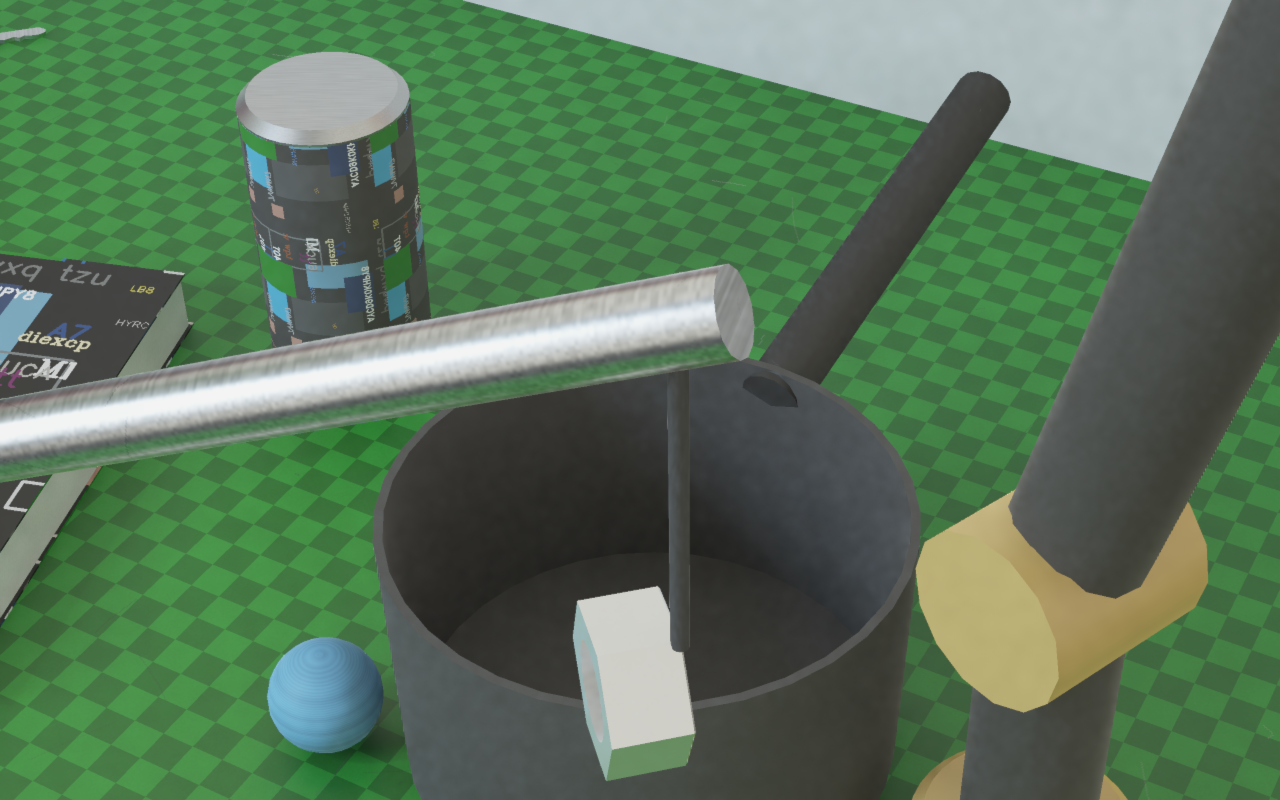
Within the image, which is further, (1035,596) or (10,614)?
(10,614)

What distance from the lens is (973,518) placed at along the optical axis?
0.574 m

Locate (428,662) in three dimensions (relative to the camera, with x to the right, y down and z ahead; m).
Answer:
(-0.062, 0.077, 0.636)

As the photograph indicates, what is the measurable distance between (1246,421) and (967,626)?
1.025 feet

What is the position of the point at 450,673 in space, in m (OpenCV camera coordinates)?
(-0.055, 0.079, 0.628)

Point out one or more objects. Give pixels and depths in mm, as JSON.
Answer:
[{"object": "nut", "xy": [633, 683], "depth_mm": 337}, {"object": "ball", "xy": [325, 695], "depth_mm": 699}]

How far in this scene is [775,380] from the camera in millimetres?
725

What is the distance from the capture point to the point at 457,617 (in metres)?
0.760

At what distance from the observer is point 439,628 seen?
0.749m

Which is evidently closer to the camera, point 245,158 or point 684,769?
point 684,769

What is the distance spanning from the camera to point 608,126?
1030 millimetres

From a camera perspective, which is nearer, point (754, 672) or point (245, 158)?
point (754, 672)

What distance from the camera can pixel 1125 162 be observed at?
98.6 cm

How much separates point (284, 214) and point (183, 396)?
50.4 centimetres

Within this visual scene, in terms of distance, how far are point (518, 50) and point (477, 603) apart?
40.5 centimetres

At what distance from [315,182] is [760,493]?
20.6 cm

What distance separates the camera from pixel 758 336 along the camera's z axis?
0.899 m

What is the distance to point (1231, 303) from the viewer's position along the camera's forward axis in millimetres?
473
